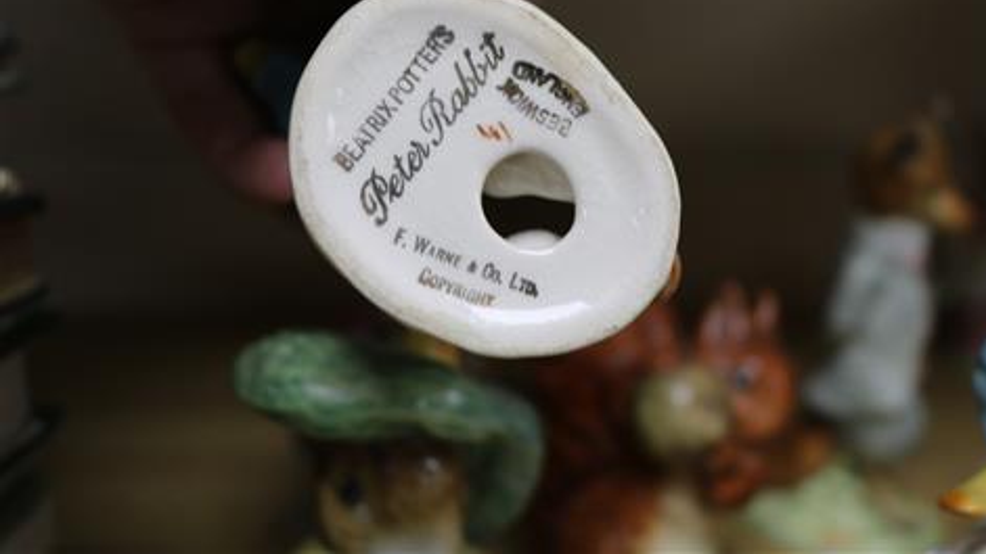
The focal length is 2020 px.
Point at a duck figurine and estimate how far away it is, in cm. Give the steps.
Location: (888, 293)
Opposite edges: (863, 456), (917, 118)
Size in the image = sqrt((917 - 863)^2 + (456 - 118)^2) = 342 px
Actual size ≈ 8.1 cm
Depth = focal length * actual size / size in the image = 2020 * 8.1 / 342 = 47.8 cm
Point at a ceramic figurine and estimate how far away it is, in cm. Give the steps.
Location: (467, 145)
Opposite edges: (321, 44), (647, 304)
Size in the image = sqrt((647 - 321)^2 + (304 - 44)^2) = 417 px
Actual size ≈ 6.4 cm
Depth = focal length * actual size / size in the image = 2020 * 6.4 / 417 = 31.0 cm
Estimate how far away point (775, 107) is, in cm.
59.3
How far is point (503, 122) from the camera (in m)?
0.31
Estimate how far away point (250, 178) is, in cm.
43.3
